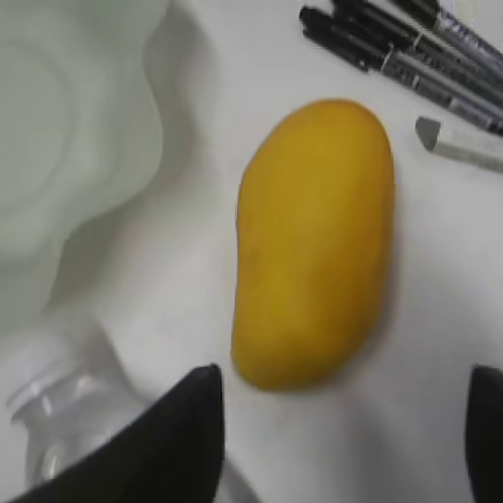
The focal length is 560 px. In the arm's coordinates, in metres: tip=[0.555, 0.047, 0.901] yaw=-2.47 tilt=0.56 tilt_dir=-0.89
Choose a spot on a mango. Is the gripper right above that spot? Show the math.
Mango: pixel (317, 192)
Spot straight below the gripper: (339, 393)
Error right in the image ~ -0.008 m
Error up in the image ~ 0.072 m
Image right, in the arm's axes = (cos(yaw), sin(yaw)) = (cos(-2.47), sin(-2.47)) = (-0.783, -0.622)
Image up, in the arm's axes = (-sin(yaw), cos(yaw)) = (0.622, -0.783)
Move = error right * image right + error up * image up = -0.008 * (-0.783, -0.622) + 0.072 * (0.622, -0.783) = (0.051, -0.051) m
New position = tip + move = (0.555, 0.047) + (0.051, -0.051) = (0.606, -0.004) m
Distance to move = sqrt(0.051**2 + (-0.051)**2) = 0.072 m
Lined up (within 0.02 m)? 0.072 >= 0.02, so no
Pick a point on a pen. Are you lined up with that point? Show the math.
Pen: pixel (452, 25)
Spot straight below the gripper: (339, 393)
Error right in the image ~ 0.054 m
Error up in the image ~ 0.173 m
Image right, in the arm's axes = (cos(yaw), sin(yaw)) = (cos(-2.47), sin(-2.47)) = (-0.783, -0.622)
Image up, in the arm's axes = (-sin(yaw), cos(yaw)) = (0.622, -0.783)
Move = error right * image right + error up * image up = 0.054 * (-0.783, -0.622) + 0.173 * (0.622, -0.783) = (0.065, -0.169) m
New position = tip + move = (0.555, 0.047) + (0.065, -0.169) = (0.620, -0.122) m
Distance to move = sqrt(0.065**2 + (-0.169)**2) = 0.181 m
Lined up (within 0.02 m)? 0.181 >= 0.02, so no
